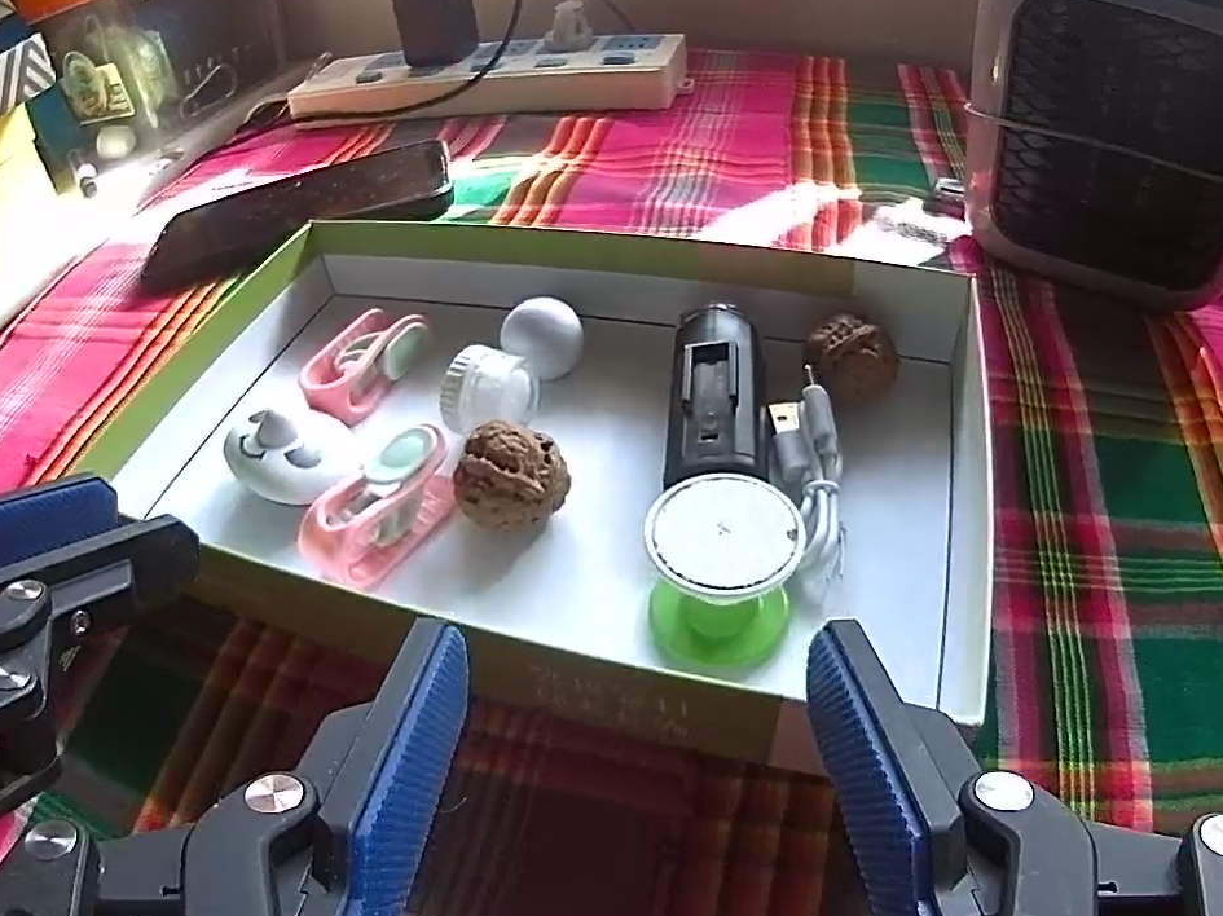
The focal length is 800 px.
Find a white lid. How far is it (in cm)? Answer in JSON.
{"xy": [717, 536], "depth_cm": 16.5}
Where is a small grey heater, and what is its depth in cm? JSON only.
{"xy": [1127, 74], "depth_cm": 20.9}
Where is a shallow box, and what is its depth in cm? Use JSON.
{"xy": [553, 606], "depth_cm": 19.4}
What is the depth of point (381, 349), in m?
0.248
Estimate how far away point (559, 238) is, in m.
0.259
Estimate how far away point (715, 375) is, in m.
0.220
